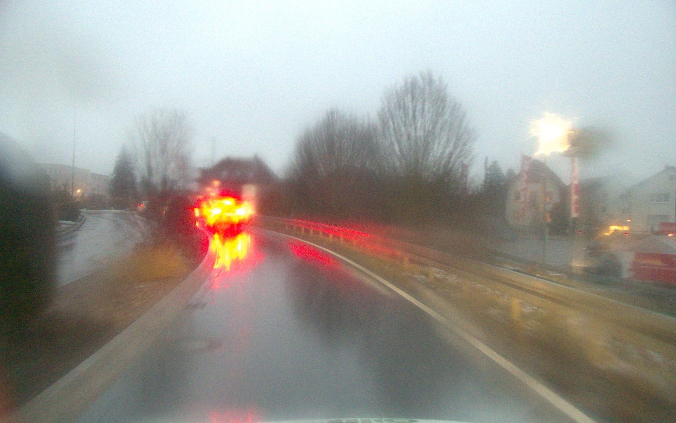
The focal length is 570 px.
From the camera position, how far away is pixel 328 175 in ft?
111

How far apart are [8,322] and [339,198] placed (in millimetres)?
30192

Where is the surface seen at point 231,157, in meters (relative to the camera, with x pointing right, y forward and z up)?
(-12.03, 61.15, 5.21)

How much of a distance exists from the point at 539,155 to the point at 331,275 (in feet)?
89.2

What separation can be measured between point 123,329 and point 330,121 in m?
29.1

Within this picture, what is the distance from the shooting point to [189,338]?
6.52 metres

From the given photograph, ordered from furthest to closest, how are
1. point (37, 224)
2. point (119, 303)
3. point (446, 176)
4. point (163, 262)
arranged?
point (446, 176), point (163, 262), point (119, 303), point (37, 224)

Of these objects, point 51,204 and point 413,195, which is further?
point 413,195

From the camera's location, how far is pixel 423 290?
10.7m

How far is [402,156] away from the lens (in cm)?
2285

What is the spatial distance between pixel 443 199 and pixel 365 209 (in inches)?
500

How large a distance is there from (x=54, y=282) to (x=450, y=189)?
65.2ft

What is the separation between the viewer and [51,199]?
5.64 m

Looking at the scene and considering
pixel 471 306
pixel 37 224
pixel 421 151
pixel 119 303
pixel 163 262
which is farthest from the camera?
pixel 421 151

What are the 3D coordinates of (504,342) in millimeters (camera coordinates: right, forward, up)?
(1915, 6755, -1519)

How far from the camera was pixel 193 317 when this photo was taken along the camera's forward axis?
26.6 feet

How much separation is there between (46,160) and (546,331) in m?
6.09

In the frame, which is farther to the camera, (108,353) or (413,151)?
(413,151)

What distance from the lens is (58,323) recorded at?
6365 millimetres

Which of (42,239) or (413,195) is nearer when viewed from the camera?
(42,239)

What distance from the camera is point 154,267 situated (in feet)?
33.9

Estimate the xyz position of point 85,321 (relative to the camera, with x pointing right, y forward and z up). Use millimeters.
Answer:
(-2945, 6475, -1232)

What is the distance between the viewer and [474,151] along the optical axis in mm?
23399
